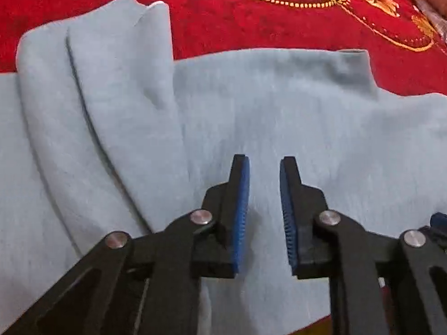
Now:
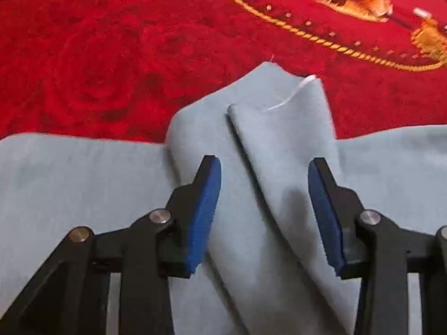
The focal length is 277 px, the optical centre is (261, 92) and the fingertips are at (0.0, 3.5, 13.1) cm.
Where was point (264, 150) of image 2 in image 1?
[94, 69]
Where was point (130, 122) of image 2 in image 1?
out of view
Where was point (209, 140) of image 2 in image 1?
[47, 62]
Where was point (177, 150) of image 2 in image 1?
[22, 76]
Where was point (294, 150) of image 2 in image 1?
[127, 69]
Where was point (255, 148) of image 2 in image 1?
[85, 66]
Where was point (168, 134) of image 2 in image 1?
[16, 63]
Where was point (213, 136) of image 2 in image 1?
[51, 59]
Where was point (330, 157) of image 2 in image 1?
[164, 74]
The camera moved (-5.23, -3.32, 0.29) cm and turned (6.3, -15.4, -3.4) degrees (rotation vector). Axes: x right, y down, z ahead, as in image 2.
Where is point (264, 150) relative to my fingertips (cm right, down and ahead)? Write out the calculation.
In image 1: (94, 69)
Lens distortion: too large to triangulate
Depth ≈ 14.4 cm
Right of the camera = (x - centre x) * depth / focal length = (264 - 261) * 14.4 / 277 = 0.2 cm
Down from the camera = (y - centre y) * depth / focal length = (150 - 92) * 14.4 / 277 = 3.0 cm
From the fingertips = (right, down, depth) - fingertips = (0.2, 3.0, 14.4) - (0.0, 3.5, 13.1) = (0.2, -0.5, 1.3) cm
If I closed now, would that point be between the fingertips? maybe
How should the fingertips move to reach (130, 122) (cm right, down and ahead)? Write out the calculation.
In image 1: out of view, so can't triangulate
Depth ≈ 15.6 cm
Right of the camera ≈ -8.0 cm
Down from the camera ≈ 1.9 cm
From the fingertips = (right, down, depth) - fingertips = (-8.0, 1.9, 15.6) - (0.0, 3.5, 13.1) = (-8.0, -1.6, 2.5) cm
If I closed now, would that point be between the fingertips? no
